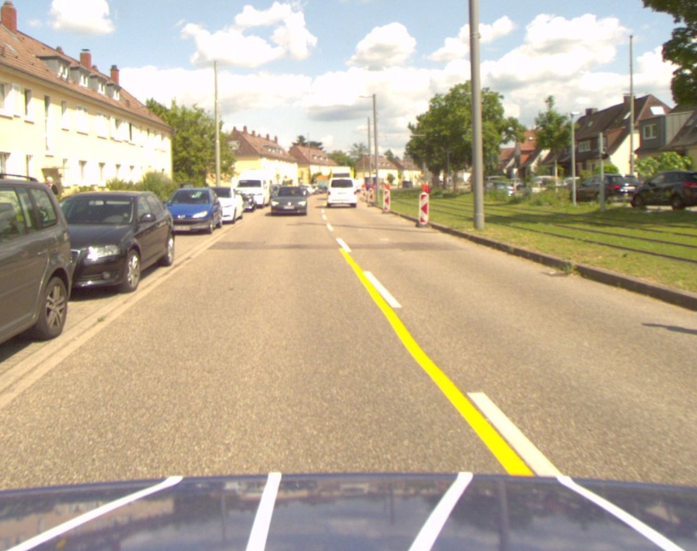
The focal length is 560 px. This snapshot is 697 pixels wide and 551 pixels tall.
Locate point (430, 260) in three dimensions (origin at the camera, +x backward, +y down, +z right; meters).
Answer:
(-11.57, -0.33, 1.53)

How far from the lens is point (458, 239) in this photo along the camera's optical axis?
610 inches

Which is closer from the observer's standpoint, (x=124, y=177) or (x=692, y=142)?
(x=124, y=177)

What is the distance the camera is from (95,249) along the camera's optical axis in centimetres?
730

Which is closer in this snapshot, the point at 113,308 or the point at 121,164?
the point at 113,308

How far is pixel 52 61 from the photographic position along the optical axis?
1042 inches

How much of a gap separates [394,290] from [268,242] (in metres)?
7.84

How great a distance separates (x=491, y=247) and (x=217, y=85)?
31.3m

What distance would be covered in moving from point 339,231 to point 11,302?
13.5 metres

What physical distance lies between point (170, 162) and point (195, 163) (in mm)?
5715

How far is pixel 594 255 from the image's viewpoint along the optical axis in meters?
11.4

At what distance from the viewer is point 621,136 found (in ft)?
188

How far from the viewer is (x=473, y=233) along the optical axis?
620 inches

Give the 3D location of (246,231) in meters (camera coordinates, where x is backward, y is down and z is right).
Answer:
(-19.11, -1.51, -3.65)

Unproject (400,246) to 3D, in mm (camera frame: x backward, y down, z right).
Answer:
(-13963, -751, 1137)

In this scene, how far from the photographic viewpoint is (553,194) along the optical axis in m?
32.9

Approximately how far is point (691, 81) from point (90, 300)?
22526 mm

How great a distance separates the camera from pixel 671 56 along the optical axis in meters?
21.4

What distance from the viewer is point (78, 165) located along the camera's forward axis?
2732cm

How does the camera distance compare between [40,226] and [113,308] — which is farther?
[113,308]

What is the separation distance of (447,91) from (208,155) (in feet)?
76.3

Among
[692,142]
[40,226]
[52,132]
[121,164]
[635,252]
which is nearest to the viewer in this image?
[40,226]

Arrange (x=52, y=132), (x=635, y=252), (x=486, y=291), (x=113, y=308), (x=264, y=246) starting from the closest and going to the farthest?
(x=113, y=308)
(x=486, y=291)
(x=635, y=252)
(x=264, y=246)
(x=52, y=132)
